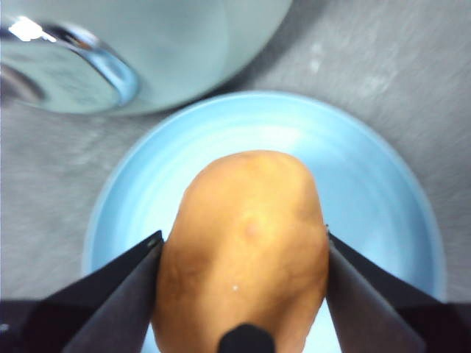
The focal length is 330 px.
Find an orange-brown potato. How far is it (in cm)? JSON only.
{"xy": [244, 259], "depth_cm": 9.0}
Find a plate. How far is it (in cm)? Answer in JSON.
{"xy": [377, 209], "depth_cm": 21.0}
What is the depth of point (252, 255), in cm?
9.0
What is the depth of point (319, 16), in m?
0.25
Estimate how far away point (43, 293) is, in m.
0.22
